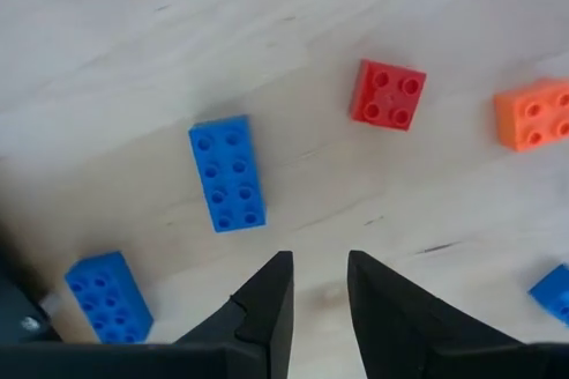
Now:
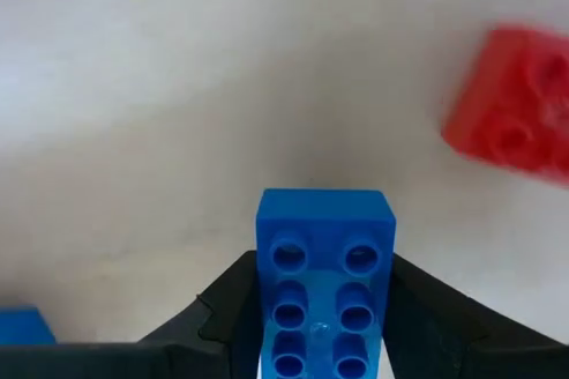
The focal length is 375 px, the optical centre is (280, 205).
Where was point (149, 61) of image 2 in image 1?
[185, 96]
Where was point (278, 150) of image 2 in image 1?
[256, 137]
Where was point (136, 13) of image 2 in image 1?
[179, 73]
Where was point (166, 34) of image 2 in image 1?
[195, 82]
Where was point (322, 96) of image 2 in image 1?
[276, 106]
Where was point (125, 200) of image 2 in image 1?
[169, 176]
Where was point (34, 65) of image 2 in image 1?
[120, 103]
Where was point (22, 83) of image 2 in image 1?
[112, 114]
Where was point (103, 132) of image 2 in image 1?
[158, 137]
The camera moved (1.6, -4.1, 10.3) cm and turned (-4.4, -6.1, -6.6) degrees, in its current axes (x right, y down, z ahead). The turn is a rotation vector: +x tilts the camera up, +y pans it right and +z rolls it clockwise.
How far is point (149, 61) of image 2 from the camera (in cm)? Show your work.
In image 1: (185, 96)
Lens distortion: small
Without the rotation = (185, 96) rotated by (4.4, 6.1, 6.6) degrees = (239, 58)
Shift in x = 239 - 149 = 90 px
Pixels from centre = 239 - 280 = -41 px
Depth = (focal length * move right - pixels from centre * move ahead) / shift = (375 * 1.6 - (-41) * 10.3) / 90 = (600 - (-422.3)) / 90 = 1022.3 / 90 = 11.4 cm
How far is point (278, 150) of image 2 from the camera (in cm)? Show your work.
In image 1: (256, 137)
Lens distortion: small
Without the rotation = (256, 137) rotated by (4.4, 6.1, 6.6) degrees = (306, 107)
Shift in y = 107 - 150 = -43 px
Pixels from centre = 107 - 205 = -98 px
Depth = (focal length * move down - pixels from centre * move ahead) / shift = (375 * (-4.1) - (-98) * 10.3) / (-43) = (-1537.5 - (-1009.4)) / (-43) = -528.1 / (-43) = 12.3 cm
